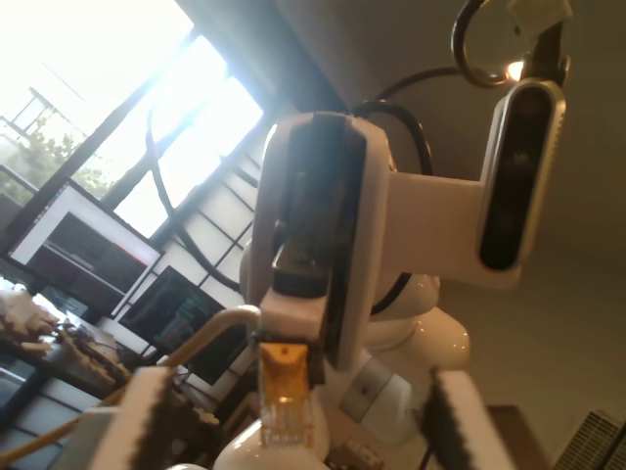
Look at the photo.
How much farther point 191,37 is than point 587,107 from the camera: 0.7 m.
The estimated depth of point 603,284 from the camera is 3.2 m.
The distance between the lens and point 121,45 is 2.8 m.
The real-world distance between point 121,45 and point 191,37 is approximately 0.3 m.
